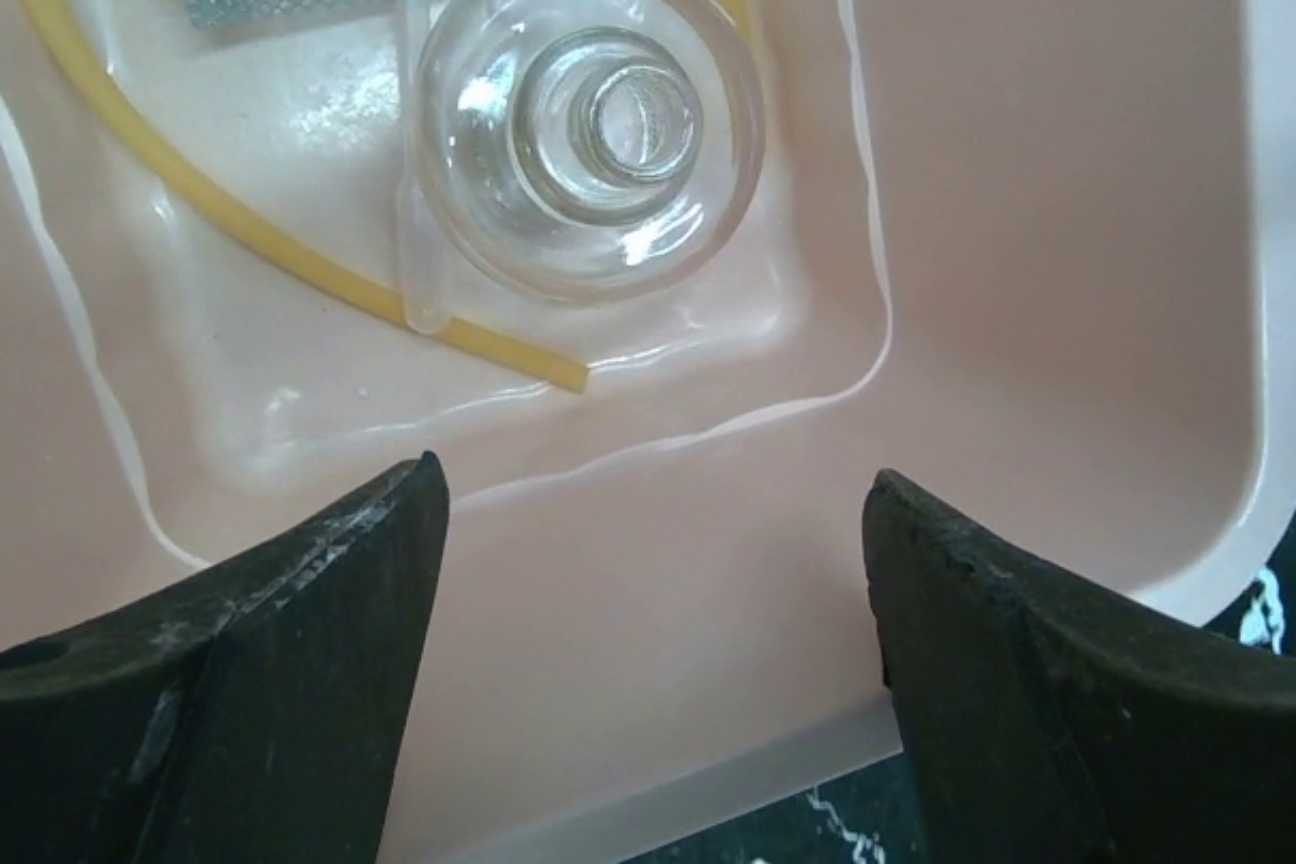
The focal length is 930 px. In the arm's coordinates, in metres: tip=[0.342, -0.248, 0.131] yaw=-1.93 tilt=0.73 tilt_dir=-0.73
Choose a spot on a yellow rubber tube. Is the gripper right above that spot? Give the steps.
Yellow rubber tube: pixel (195, 189)
Where the gripper would land: (536, 353)
Offset right in the image ≈ -0.080 m
Offset up in the image ≈ 0.045 m
Image right, in the arm's axes = (cos(yaw), sin(yaw)) = (cos(-1.93), sin(-1.93)) = (-0.352, -0.936)
Image up, in the arm's axes = (-sin(yaw), cos(yaw)) = (0.936, -0.352)
Move = offset right * image right + offset up * image up = -0.080 * (-0.352, -0.936) + 0.045 * (0.936, -0.352) = (0.070, 0.059) m
Goal = tip + move = (0.342, -0.248) + (0.070, 0.059) = (0.412, -0.189) m
Length of the move = sqrt(0.070^2 + 0.059^2) = 0.092 m
Lined up (within 0.02 m)? 0.092 >= 0.02, so no
